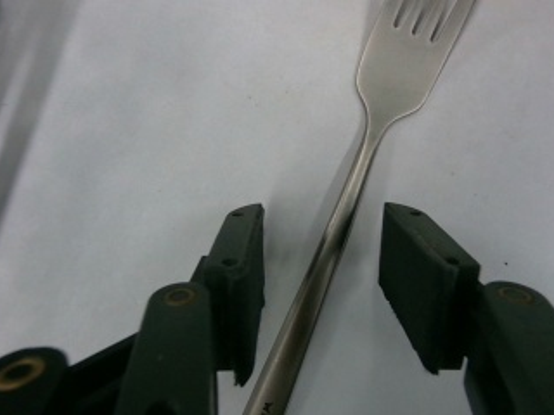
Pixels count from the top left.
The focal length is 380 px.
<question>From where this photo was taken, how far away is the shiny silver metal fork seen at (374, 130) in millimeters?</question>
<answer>111 mm.</answer>
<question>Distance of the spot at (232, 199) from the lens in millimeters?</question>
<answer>115 mm.</answer>
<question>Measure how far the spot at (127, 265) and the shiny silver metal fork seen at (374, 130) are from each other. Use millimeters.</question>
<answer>87 mm.</answer>
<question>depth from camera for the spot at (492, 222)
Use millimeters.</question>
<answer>112 mm.</answer>
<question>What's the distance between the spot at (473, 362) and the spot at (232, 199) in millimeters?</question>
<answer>76 mm.</answer>
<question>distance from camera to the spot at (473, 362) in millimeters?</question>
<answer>66 mm.</answer>
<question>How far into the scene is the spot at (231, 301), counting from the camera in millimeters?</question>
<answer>69 mm.</answer>
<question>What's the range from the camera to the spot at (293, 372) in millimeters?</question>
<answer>119 mm.</answer>
